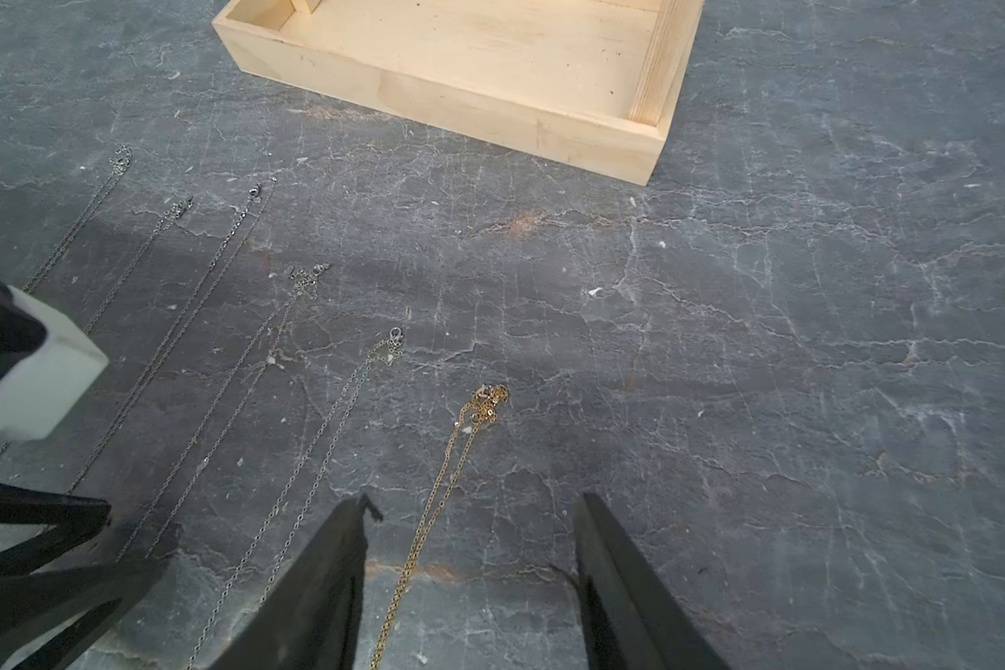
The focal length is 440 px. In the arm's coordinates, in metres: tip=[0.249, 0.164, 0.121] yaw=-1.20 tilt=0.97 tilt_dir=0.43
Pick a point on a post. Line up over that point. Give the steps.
Post: pixel (671, 35)
Spot straight below the gripper: (491, 539)
Gap right in the image: about 0.091 m
Gap up in the image: about 0.194 m
Image right, in the arm's axes = (cos(yaw), sin(yaw)) = (cos(-1.20), sin(-1.20)) = (0.362, -0.932)
Image up, in the arm's axes = (-sin(yaw), cos(yaw)) = (0.932, 0.362)
Move = gap right * image right + gap up * image up = 0.091 * (0.362, -0.932) + 0.194 * (0.932, 0.362) = (0.214, -0.015) m
Goal = tip + move = (0.249, 0.164) + (0.214, -0.015) = (0.463, 0.149) m
Distance to move = sqrt(0.214^2 + (-0.015)^2) = 0.215 m
Lined up before moving (within 0.02 m)? 0.215 >= 0.02, so no
